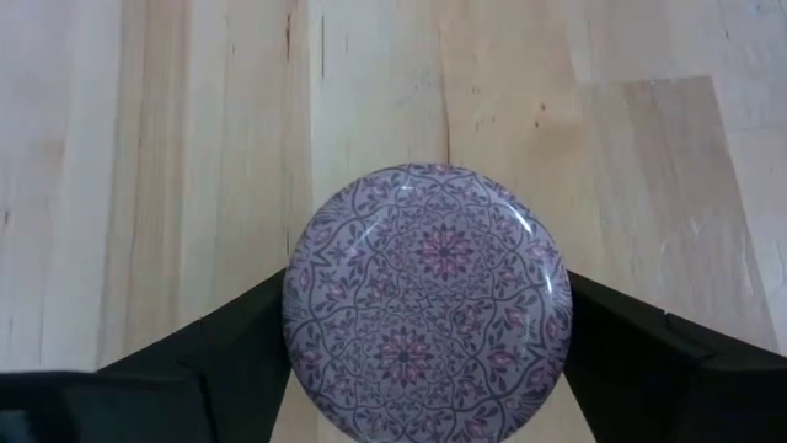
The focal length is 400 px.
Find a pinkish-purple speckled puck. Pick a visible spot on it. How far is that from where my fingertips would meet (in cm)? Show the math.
Where the fingertips would meet: pixel (430, 287), depth ≈ 10.9 cm
Pinkish-purple speckled puck: pixel (427, 293), depth ≈ 8.1 cm
Ahead = object depth − fingertip depth = 8.1 − 10.9 = -2.8 cm
Right of the fingertips ≈ -0.3 cm
Down from the fingertips ≈ -0.4 cm
Distance = √(ahead² + right² + down²) = √((-2.8)² + (-0.3)² + (-0.4)²) = 2.8 cm
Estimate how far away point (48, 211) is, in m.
0.138
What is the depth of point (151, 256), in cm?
13.3
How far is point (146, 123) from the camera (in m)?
0.142
